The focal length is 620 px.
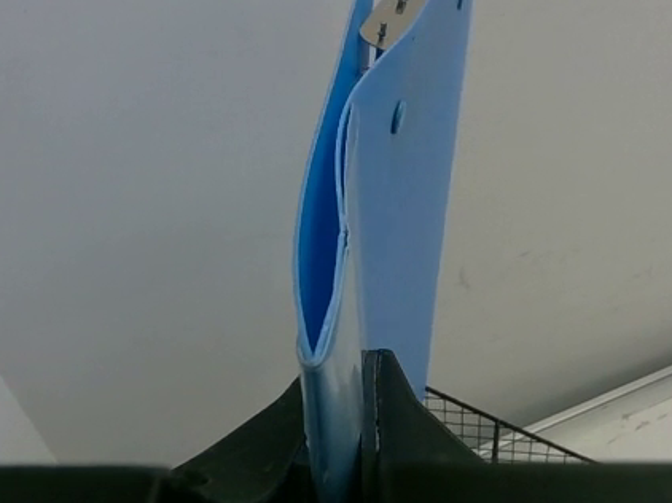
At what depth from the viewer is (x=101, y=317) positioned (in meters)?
0.470

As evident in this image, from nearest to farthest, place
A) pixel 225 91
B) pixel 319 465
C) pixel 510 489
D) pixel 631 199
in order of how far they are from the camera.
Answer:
pixel 510 489 → pixel 319 465 → pixel 225 91 → pixel 631 199

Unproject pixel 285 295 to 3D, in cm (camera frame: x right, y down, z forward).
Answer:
(-4.1, 3.6, 51.5)

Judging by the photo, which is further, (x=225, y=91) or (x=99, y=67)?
(x=225, y=91)

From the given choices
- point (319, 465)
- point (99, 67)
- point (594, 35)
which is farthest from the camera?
point (594, 35)

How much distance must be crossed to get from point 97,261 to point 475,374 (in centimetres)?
38.6

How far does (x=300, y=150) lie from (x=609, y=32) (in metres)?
0.266

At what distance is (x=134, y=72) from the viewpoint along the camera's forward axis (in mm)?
397

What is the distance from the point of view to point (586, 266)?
0.616 m

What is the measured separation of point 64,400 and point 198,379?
103mm

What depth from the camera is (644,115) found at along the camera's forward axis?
0.544 m

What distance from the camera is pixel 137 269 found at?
461 millimetres

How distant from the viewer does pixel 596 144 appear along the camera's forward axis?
0.543m

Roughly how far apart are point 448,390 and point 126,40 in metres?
0.441

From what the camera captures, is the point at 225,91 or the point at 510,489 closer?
the point at 510,489

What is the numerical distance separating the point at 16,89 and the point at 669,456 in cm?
65.0

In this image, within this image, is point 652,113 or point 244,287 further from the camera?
point 652,113

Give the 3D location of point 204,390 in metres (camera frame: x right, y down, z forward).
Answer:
(-0.112, 0.119, 0.534)

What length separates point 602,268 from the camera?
0.624 m

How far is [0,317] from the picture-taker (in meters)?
0.444

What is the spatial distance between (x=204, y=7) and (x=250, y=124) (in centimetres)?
7.9

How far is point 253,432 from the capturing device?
3.64 inches

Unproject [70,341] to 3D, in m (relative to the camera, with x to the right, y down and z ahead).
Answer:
(-0.197, 0.067, 0.471)
